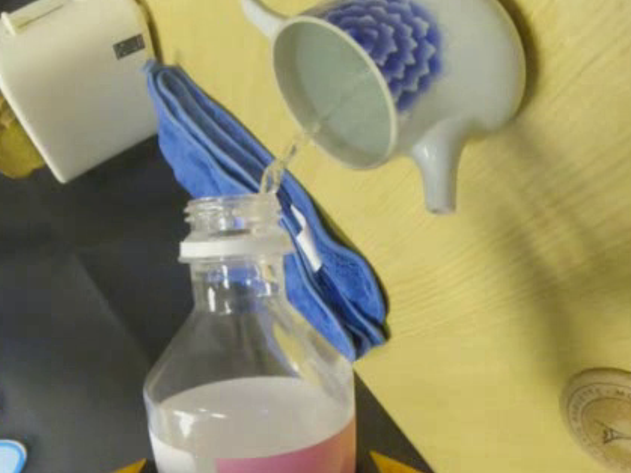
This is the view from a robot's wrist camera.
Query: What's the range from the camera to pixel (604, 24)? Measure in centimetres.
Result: approx. 13.2 centimetres
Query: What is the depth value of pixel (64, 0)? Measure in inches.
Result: approx. 16.1 inches
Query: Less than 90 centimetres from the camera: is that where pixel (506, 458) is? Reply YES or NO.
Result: YES
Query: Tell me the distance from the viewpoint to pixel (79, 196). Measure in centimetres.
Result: approx. 56.1 centimetres
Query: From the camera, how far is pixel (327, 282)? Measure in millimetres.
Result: approx. 424 millimetres
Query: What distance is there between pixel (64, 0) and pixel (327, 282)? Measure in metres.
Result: approx. 0.435 metres
